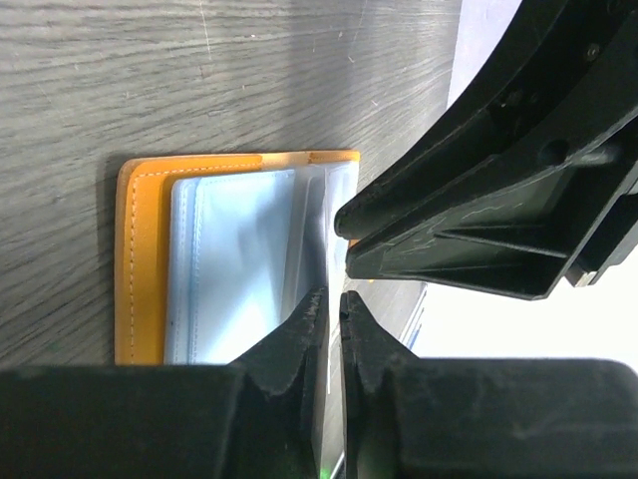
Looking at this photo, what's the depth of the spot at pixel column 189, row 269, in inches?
5.1
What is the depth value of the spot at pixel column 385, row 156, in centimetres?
29.6
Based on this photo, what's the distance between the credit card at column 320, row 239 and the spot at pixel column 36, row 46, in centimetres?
14.0
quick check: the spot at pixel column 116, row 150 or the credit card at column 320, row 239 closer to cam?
spot at pixel column 116, row 150
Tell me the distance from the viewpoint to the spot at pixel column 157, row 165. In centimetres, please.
11.1
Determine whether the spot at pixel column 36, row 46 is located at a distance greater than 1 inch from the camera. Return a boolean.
true
